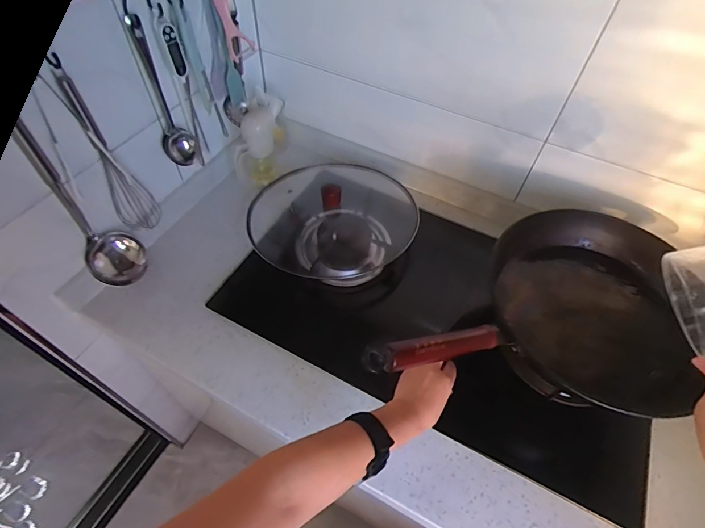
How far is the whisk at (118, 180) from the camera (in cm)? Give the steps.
Endpoints: (54, 73), (159, 222)
Real span ≈ 27.8 cm
Span in the image = √((159 − 54)² + (222 − 73)²) = 182 px
Focal length ≈ 400 px
Depth = focal length × real span ÷ span in the image = 400 × 27.8 ÷ 182 = 61.1 cm
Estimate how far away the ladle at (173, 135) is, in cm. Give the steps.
Endpoints: (123, 0), (200, 157)
Real span ≈ 28.8 cm
Span in the image = √((200 − 123)² + (157 − 0)²) = 175 px
Depth = focal length × real span ÷ span in the image = 400 × 28.8 ÷ 175 = 65.8 cm
